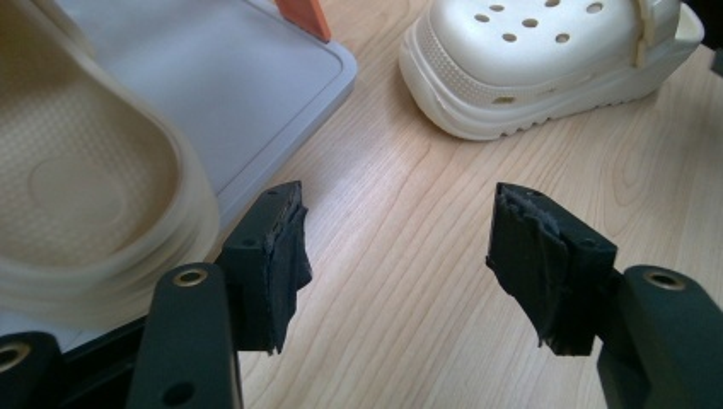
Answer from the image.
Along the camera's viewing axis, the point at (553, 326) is 0.078 metres out.
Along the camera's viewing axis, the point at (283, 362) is 0.167 metres out.
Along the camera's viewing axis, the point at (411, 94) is 0.261 metres out.
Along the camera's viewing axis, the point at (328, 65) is 0.241 metres out.
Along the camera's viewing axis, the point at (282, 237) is 0.084 metres out.
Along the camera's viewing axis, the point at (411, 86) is 0.233 metres out.
